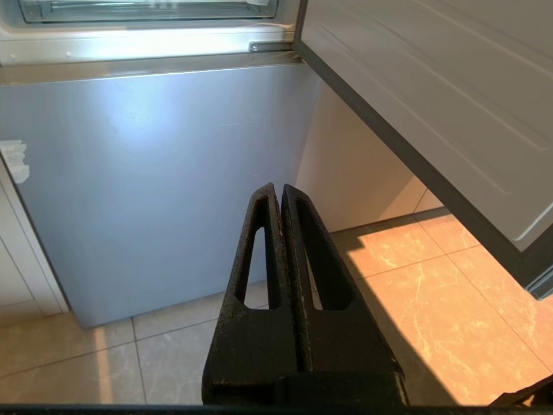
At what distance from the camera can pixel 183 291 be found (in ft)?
3.700

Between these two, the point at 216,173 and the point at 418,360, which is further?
the point at 418,360

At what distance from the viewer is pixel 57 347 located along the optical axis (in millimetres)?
1028

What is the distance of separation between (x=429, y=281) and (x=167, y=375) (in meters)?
0.996

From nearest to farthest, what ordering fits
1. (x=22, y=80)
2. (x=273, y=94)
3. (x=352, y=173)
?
1. (x=22, y=80)
2. (x=273, y=94)
3. (x=352, y=173)

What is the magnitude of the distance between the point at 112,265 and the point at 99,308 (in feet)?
0.648

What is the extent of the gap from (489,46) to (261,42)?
47.3 cm

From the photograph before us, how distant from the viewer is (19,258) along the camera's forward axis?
34.63 inches

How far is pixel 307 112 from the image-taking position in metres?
0.841

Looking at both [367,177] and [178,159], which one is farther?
[367,177]

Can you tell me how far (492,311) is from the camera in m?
1.405

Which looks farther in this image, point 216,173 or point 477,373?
point 477,373

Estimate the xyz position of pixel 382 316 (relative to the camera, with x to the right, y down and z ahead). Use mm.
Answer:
(357, 371, 1305)

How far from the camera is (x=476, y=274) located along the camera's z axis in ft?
4.997

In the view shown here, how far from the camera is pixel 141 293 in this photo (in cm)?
104.5

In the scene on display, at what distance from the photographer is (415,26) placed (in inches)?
17.92

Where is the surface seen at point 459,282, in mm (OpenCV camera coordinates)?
(696, 285, 1478)

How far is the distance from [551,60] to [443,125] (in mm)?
121

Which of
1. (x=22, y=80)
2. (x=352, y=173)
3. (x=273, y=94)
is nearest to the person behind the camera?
(x=22, y=80)

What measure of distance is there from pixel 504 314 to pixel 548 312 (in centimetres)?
18.5

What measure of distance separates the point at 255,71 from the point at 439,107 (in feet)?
1.251

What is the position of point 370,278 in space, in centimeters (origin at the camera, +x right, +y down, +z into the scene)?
(34.2, 26.3, 141.5)

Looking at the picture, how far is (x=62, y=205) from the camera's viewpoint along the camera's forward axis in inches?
28.68
